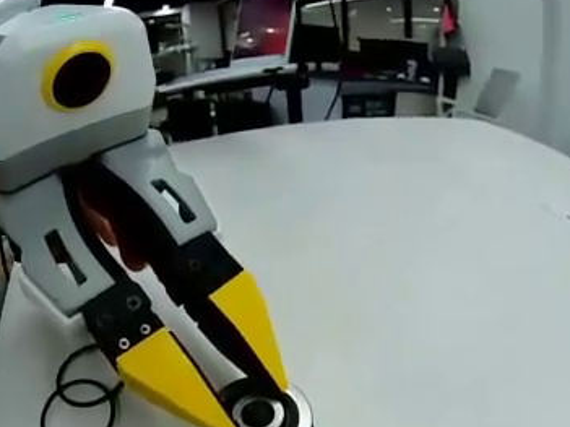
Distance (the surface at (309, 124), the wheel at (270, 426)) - 61.2 cm
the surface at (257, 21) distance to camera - 71.8 cm
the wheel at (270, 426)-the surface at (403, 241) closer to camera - The wheel at (270, 426)
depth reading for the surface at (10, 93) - 7.5 cm
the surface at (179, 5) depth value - 452.6 cm
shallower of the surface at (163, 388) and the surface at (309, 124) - The surface at (163, 388)
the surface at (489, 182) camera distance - 40.6 cm
